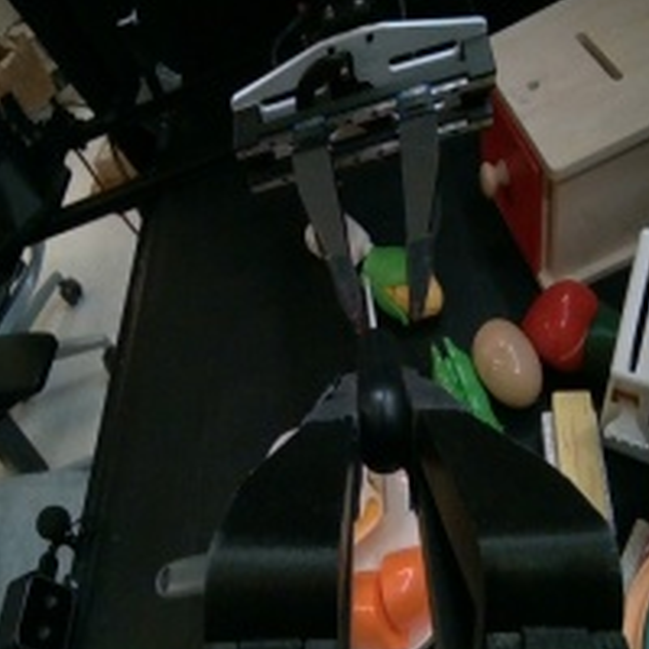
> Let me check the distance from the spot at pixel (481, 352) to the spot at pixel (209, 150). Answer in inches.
About 19.0 inches, straight-line.
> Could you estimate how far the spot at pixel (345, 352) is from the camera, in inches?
19.3 inches.
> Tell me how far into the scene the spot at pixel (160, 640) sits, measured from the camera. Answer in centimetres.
It's 39.8 centimetres away.
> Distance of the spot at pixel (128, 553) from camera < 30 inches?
Yep
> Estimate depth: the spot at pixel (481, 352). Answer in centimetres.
It's about 40.4 centimetres away.
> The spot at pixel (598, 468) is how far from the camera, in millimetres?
Depth: 343 millimetres.
